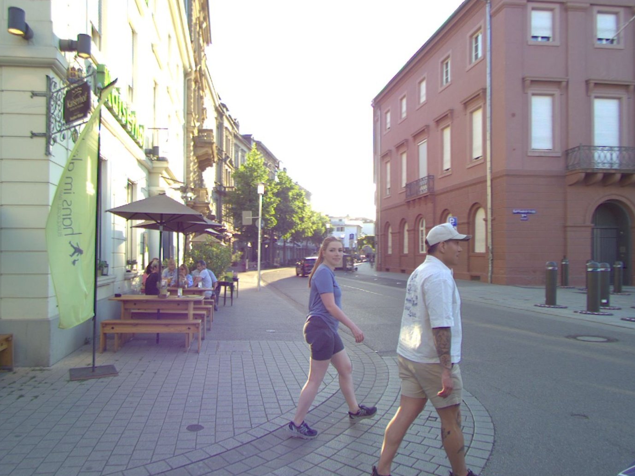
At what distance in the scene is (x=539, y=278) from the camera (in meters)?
22.4

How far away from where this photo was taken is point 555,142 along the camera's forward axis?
23.1 metres

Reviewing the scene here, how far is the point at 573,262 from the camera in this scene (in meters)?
22.6

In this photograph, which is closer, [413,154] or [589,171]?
[589,171]

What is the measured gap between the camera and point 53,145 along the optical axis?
5.94 metres

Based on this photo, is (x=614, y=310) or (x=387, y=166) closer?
(x=614, y=310)

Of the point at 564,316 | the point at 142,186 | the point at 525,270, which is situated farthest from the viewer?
the point at 525,270

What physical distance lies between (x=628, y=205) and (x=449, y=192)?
831 cm

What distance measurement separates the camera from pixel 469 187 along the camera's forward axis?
25638 mm

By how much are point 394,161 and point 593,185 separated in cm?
1556

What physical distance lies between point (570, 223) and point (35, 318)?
75.4ft

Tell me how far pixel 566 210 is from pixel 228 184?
38.4 metres

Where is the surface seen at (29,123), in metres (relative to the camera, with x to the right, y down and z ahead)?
(-3.86, -1.47, 5.76)

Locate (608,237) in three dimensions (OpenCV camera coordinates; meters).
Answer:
(14.10, 0.00, 24.12)

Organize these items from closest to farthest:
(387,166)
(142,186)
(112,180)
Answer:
(112,180) < (142,186) < (387,166)

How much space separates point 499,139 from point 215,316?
57.5 ft

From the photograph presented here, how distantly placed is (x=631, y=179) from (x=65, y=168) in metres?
25.0

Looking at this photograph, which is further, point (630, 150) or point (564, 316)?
point (630, 150)

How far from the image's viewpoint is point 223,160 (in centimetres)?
4991

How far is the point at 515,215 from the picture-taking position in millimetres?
22315

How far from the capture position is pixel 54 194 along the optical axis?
15.5ft

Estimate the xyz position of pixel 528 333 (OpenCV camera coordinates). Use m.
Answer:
(3.90, 1.73, 9.03)

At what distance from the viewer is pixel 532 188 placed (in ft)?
73.8
